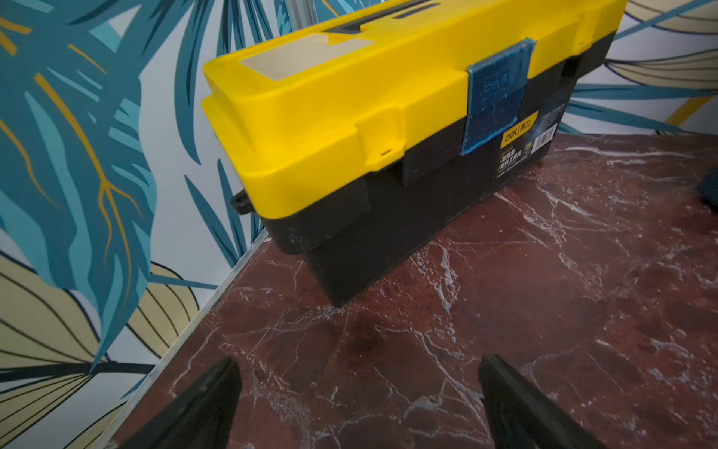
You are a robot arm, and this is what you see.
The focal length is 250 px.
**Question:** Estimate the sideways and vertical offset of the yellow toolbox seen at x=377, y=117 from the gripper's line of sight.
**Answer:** Right 1.0 centimetres / up 7.4 centimetres

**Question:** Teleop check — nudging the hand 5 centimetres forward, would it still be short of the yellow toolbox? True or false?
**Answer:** True

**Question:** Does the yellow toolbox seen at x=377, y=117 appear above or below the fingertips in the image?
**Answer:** Above

